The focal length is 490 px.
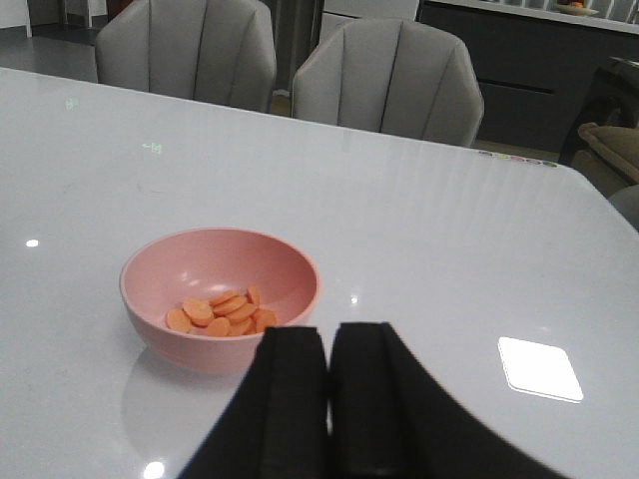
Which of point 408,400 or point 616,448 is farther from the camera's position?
point 616,448

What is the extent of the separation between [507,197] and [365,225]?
25.9 cm

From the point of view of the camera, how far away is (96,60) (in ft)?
4.108

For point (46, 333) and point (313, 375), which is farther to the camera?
point (46, 333)

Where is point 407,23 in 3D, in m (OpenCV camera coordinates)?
(0.231, -0.520, 1.256)

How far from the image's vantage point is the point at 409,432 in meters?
0.081

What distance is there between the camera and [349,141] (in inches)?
32.74

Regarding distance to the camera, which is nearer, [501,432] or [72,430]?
[72,430]

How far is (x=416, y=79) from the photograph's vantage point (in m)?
1.233

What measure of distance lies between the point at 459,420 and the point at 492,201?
0.646m

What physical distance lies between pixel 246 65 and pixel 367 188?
734 millimetres

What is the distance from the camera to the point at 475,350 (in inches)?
15.77

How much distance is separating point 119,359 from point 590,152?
4.909 feet

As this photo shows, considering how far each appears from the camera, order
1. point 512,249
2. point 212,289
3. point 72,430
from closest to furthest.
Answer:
1. point 72,430
2. point 212,289
3. point 512,249

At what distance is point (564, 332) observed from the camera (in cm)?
44.0

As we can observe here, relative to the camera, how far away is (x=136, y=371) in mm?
333

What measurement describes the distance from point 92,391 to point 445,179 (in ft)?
1.847

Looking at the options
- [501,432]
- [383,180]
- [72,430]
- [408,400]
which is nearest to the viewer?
[408,400]

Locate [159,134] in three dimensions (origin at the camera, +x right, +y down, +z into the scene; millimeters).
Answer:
(-235, -140, 737)

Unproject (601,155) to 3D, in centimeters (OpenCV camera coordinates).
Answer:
(80.5, -20.6, 140.3)

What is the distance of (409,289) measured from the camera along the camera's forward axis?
464mm

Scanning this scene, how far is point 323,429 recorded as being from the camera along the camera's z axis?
0.282 feet

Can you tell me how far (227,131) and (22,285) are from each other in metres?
0.453
